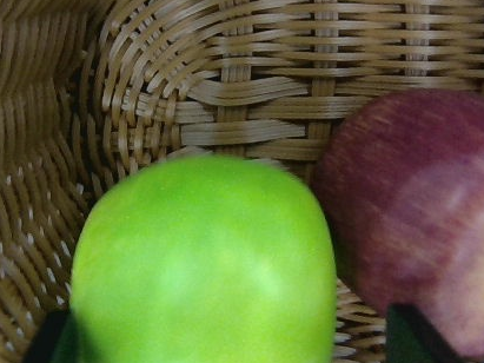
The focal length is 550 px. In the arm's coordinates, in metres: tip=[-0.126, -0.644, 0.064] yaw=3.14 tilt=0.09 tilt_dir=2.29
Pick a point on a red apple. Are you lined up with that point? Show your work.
Red apple: pixel (438, 183)
Spot straight below the gripper: (228, 322)
Gap right in the picture ≈ 0.056 m
Gap up in the picture ≈ 0.043 m
Picture right, in the arm's axes = (cos(yaw), sin(yaw)) = (cos(3.14), sin(3.14)) = (-1.000, 0.002)
Picture up, in the arm's axes = (-sin(yaw), cos(yaw)) = (-0.002, -1.000)
Move = gap right × picture right + gap up × picture up = 0.056 × (-1.000, 0.002) + 0.043 × (-0.002, -1.000) = (-0.056, -0.043) m
Target = tip + move = (-0.126, -0.644) + (-0.056, -0.043) = (-0.182, -0.687) m
Distance to move = √((-0.056)² + (-0.043)²) = 0.071 m
Lined up (within 0.02 m)? 0.071 ≥ 0.02, so no
